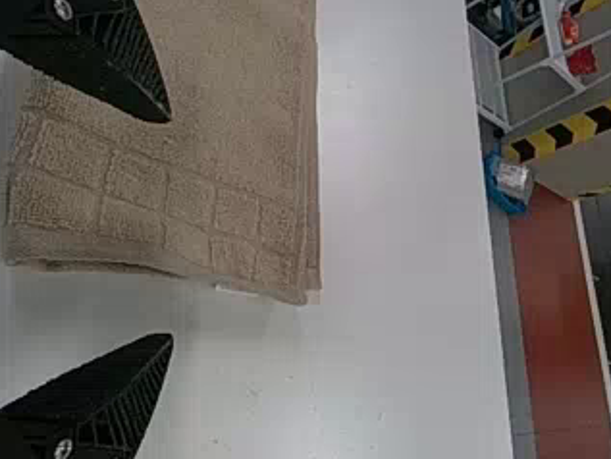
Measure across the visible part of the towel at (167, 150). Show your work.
True size ≈ 17.2 cm
Opposite edges: (14, 150), (317, 150)
Size in the image = 317 − 14 = 303 px
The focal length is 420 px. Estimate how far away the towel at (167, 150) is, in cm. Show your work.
Depth = focal length × true size ÷ size in the image = 420 × 17.2 ÷ 303 = 23.8 cm
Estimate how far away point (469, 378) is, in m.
0.352
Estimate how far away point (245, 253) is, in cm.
24.0
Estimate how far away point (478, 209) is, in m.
0.428
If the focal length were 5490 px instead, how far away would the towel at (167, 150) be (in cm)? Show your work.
Depth = focal length × true size ÷ size in the image = 5490 × 17.2 ÷ 303 = 311.6 cm
